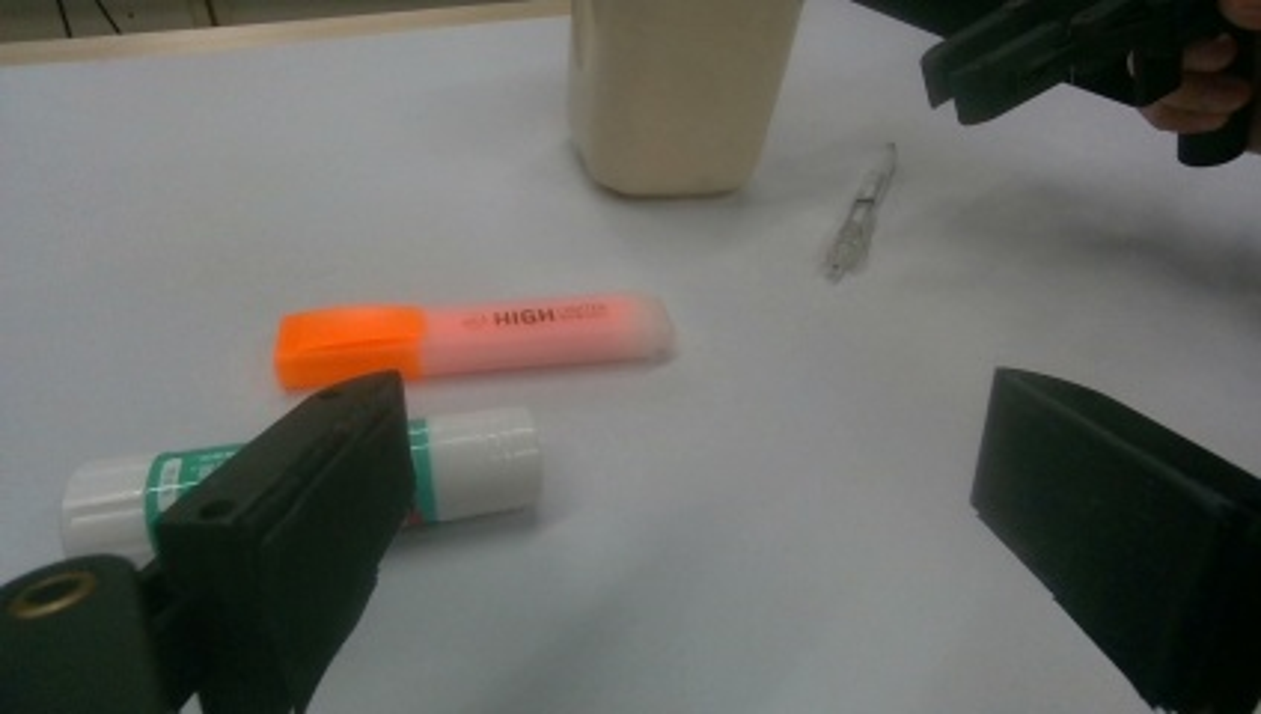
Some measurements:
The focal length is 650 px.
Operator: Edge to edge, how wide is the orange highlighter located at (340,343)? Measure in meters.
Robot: Looks like 0.020 m.
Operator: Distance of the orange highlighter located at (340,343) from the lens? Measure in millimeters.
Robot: 188 mm or so.
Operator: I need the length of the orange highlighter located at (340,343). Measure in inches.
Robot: I make the orange highlighter located at (340,343) about 4.7 in.
